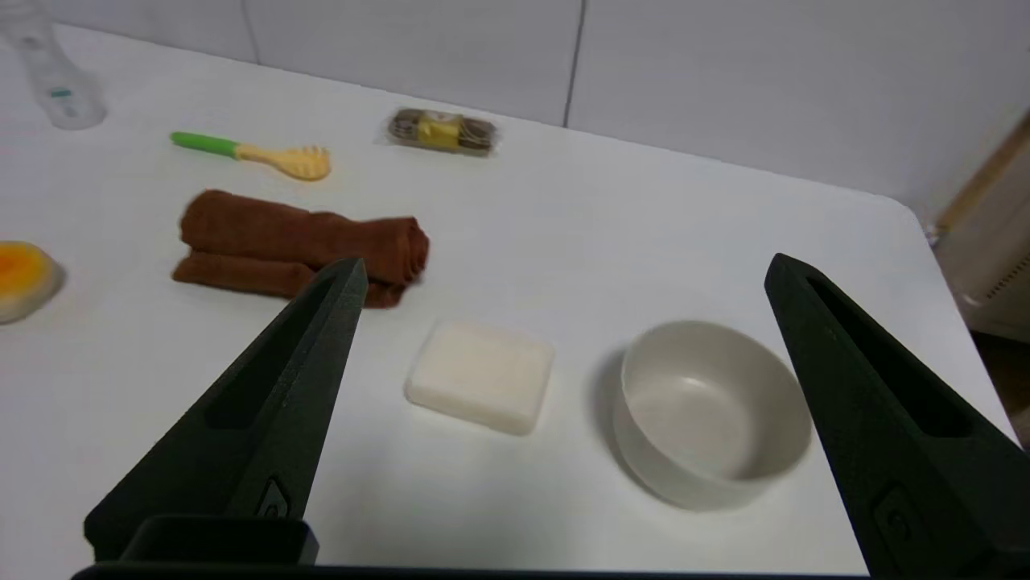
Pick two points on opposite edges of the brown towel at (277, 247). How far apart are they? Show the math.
Real size ≈ 18.3 cm
Edges: (182, 234), (423, 268)
Size in pixels = √((423 − 182)² + (268 − 234)²) = 243 px
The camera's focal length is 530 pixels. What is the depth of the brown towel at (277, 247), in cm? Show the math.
Depth = focal length × real size ÷ size in pixels = 530 × 18.3 ÷ 243 = 39.9 cm
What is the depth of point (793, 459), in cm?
29.0
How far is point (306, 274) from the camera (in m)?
0.381
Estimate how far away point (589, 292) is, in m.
0.448
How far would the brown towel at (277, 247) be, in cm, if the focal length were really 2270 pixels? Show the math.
Depth = focal length × real size ÷ size in pixels = 2270 × 18.3 ÷ 243 = 171.0 cm
